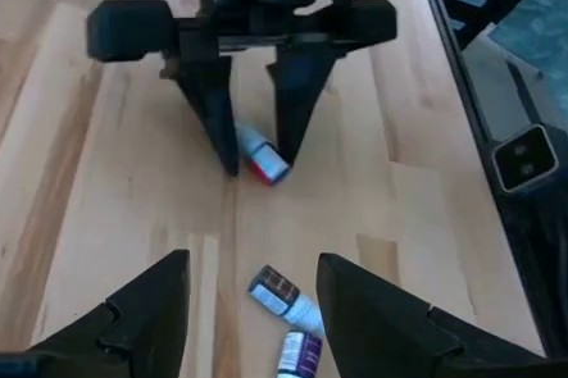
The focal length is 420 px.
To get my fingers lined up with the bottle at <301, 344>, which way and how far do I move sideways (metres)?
0.031 m right
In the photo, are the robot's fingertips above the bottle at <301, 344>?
yes
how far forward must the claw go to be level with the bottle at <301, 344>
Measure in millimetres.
81 mm
